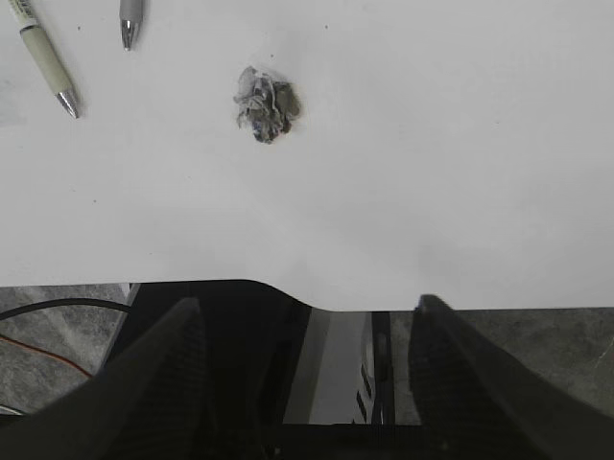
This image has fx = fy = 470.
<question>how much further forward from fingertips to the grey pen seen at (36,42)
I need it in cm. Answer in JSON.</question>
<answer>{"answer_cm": 19.4}</answer>
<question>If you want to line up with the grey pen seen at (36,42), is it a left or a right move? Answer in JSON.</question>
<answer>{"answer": "left"}</answer>
